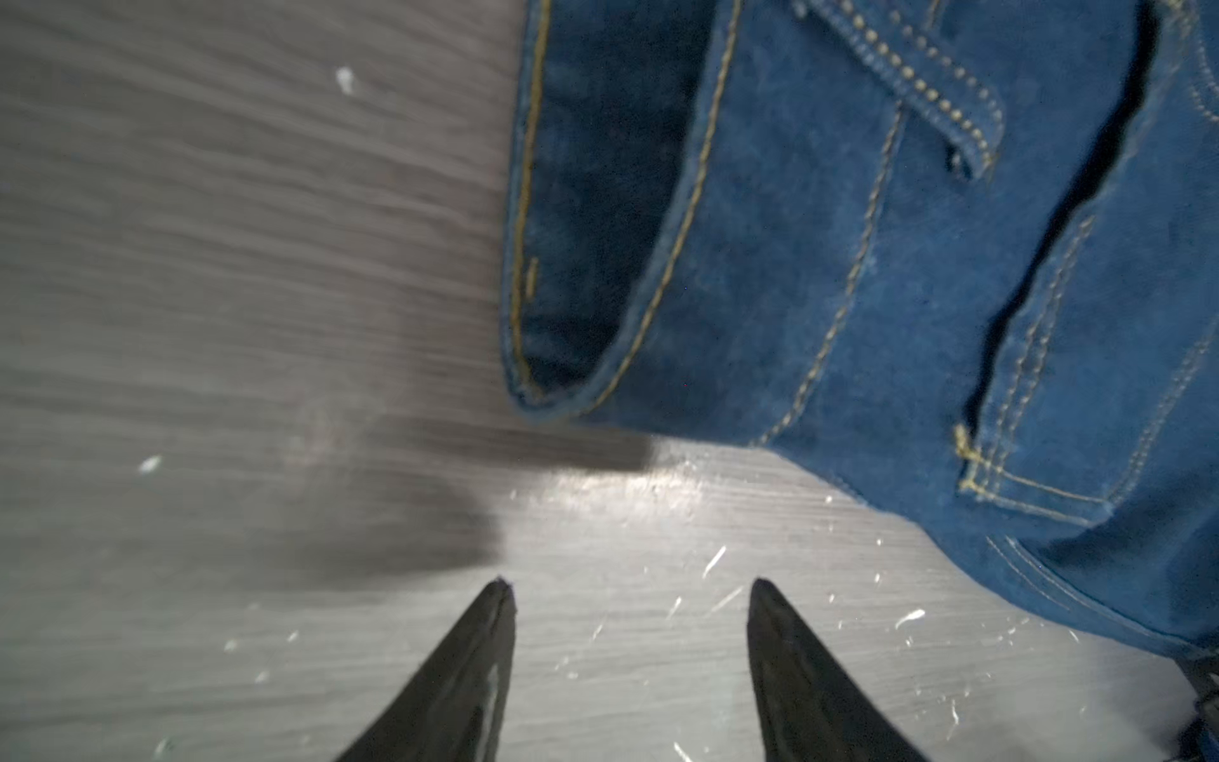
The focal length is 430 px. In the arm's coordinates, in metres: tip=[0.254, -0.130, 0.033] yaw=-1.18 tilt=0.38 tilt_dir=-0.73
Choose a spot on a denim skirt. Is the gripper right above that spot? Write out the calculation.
Denim skirt: at (891, 296)
Spot straight below the gripper: (595, 550)
Offset right in the image ≈ 0.070 m
Offset up in the image ≈ 0.061 m
Image right, in the arm's axes = (cos(yaw), sin(yaw)) = (cos(-1.18), sin(-1.18)) = (0.381, -0.925)
Image up, in the arm's axes = (-sin(yaw), cos(yaw)) = (0.925, 0.381)
Move = offset right × image right + offset up × image up = 0.070 × (0.381, -0.925) + 0.061 × (0.925, 0.381) = (0.083, -0.042) m
Goal = tip + move = (0.254, -0.130) + (0.083, -0.042) = (0.337, -0.172) m
Length of the move = √(0.083² + (-0.042)²) = 0.093 m
Lined up (within 0.02 m)? 0.093 ≥ 0.02, so no
